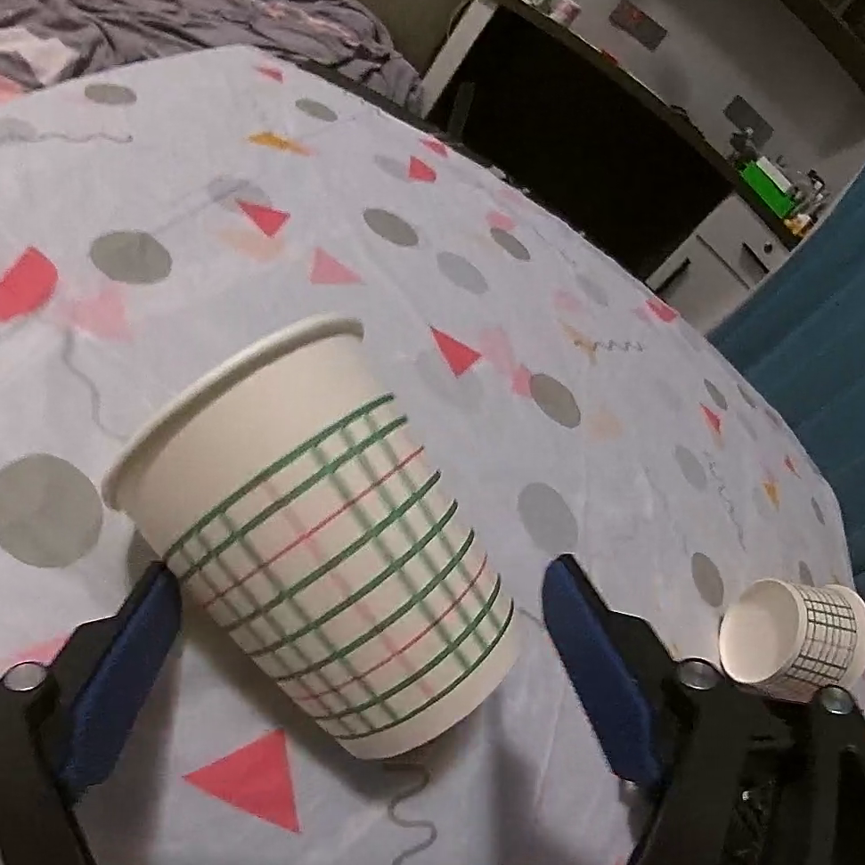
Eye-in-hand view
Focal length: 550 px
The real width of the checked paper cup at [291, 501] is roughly 5.1 cm.
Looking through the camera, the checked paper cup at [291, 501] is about 8.7 cm away.
